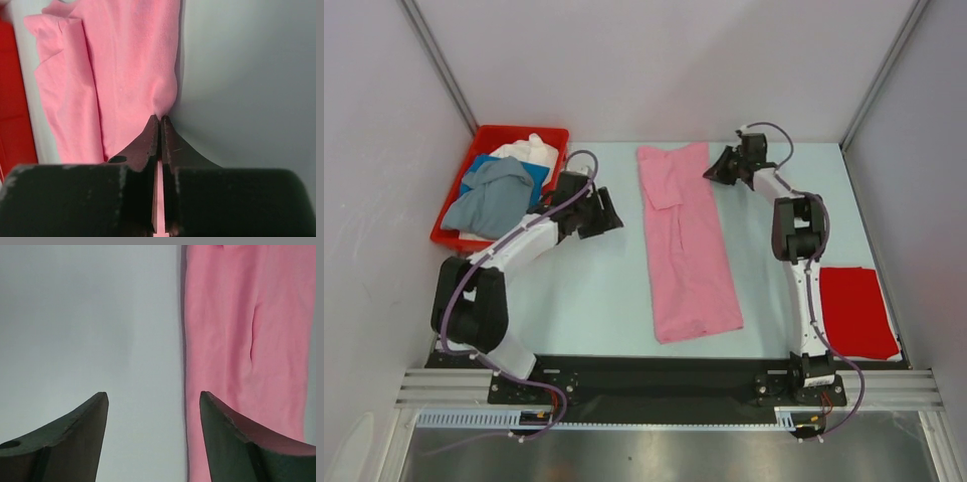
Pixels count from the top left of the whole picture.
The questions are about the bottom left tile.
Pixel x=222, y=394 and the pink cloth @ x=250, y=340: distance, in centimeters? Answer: 7.3 cm
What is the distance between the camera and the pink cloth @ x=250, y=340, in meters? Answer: 0.305 m
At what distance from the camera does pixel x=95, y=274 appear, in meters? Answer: 0.207 m
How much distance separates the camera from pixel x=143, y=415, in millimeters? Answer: 258 mm
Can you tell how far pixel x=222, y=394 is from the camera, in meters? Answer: 0.302 m
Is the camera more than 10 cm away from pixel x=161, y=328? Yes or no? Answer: Yes
